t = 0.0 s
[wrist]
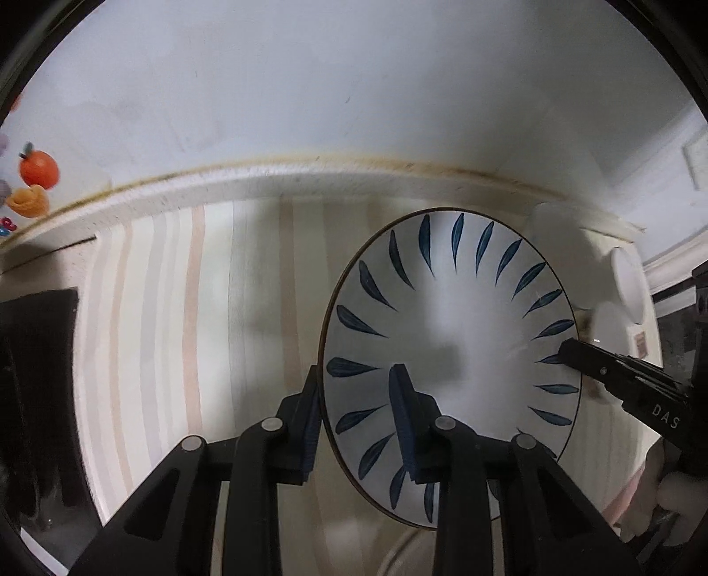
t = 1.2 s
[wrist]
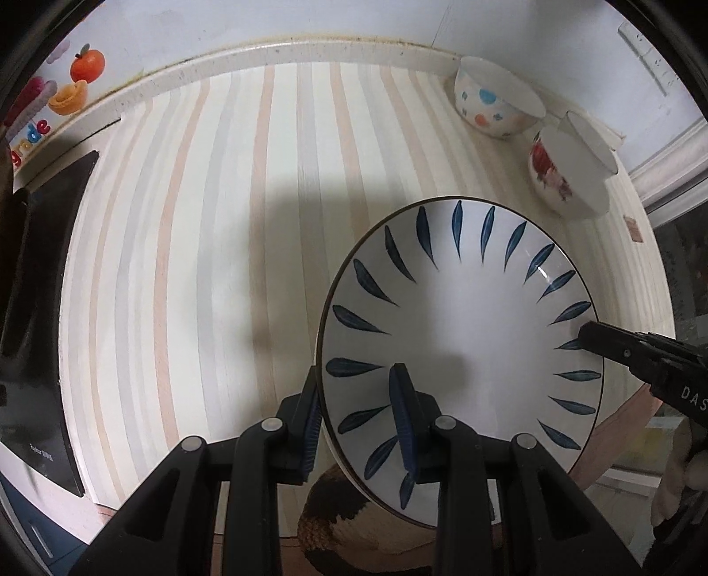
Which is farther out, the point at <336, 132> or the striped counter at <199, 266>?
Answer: the point at <336, 132>
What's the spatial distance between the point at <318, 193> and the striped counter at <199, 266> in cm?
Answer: 10.5 centimetres
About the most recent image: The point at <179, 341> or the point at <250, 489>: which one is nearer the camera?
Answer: the point at <250, 489>
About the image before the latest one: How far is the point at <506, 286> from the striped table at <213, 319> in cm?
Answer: 21.1 centimetres
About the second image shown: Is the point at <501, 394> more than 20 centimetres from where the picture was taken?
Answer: no
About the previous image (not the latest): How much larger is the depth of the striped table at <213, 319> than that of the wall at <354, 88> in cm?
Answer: 4.7 centimetres
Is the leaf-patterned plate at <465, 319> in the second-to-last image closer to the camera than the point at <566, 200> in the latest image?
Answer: yes
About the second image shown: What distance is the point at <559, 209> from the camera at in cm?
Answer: 21.3 centimetres
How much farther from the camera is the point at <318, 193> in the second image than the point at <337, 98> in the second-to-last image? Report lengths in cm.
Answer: 4.8 centimetres
